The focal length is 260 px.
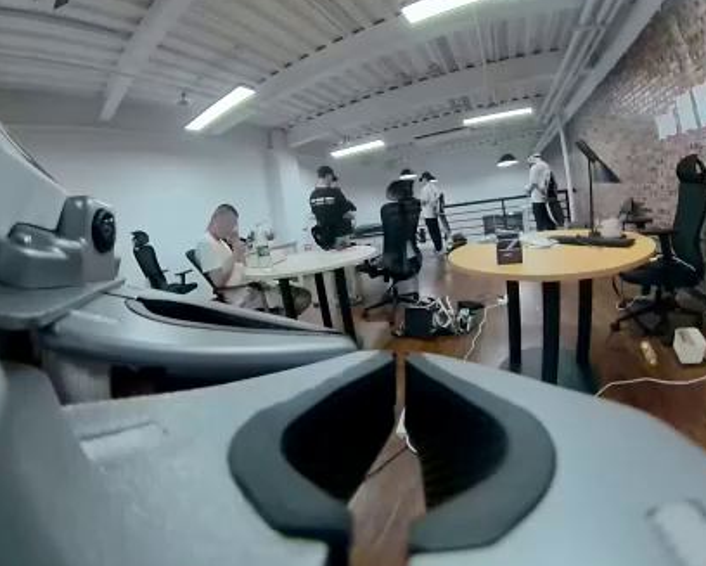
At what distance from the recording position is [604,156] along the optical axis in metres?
2.366

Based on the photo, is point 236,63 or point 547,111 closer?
point 236,63

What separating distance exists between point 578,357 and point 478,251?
91.3 centimetres

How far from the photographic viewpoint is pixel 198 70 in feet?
7.649

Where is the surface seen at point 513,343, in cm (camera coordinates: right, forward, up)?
(96.8, 145.7, -41.7)

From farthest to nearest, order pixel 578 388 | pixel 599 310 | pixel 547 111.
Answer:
pixel 547 111 → pixel 599 310 → pixel 578 388

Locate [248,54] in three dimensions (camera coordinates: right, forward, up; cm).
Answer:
(-133.7, 224.2, 249.5)

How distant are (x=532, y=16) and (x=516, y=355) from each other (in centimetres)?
347.8

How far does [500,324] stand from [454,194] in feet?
12.775

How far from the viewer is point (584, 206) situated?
3.659 metres

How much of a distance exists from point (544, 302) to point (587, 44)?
10.166 ft

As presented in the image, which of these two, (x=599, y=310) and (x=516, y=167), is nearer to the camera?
(x=599, y=310)

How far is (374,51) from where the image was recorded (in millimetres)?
1989

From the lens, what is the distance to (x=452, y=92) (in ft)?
9.765

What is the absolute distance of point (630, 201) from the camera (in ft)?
6.016

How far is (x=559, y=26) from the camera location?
1.523 metres

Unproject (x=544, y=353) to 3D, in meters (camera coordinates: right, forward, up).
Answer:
(0.864, 1.035, -0.374)

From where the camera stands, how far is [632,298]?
1415 millimetres

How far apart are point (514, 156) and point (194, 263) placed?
5388mm

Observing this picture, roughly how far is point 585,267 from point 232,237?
238.7 centimetres

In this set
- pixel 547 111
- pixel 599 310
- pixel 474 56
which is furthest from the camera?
pixel 547 111

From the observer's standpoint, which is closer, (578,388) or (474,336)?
(578,388)

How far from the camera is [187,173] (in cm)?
356.2
